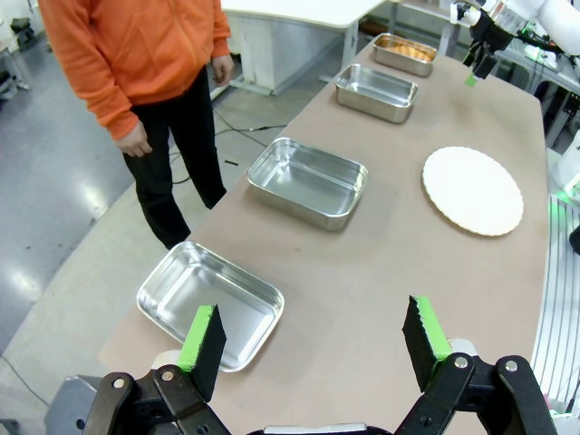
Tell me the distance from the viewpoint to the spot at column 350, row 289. 47.6 cm from the camera.
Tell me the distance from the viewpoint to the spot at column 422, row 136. 67.4 cm from the camera.
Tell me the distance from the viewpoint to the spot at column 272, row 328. 41.8 cm from the camera.
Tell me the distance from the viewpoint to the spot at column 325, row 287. 48.0 cm from the camera.
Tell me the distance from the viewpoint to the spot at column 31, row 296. 137.6 cm from the camera.
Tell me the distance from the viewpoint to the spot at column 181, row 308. 45.9 cm from the camera.
